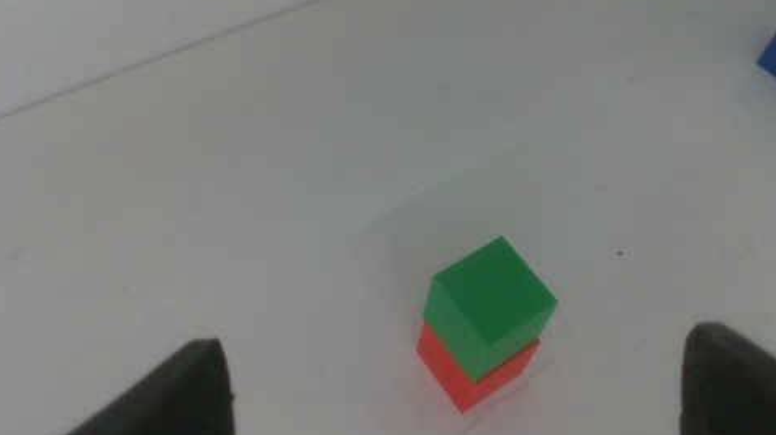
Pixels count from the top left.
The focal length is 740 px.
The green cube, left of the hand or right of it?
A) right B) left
A)
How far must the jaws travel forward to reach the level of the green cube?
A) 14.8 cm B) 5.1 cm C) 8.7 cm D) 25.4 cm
D)
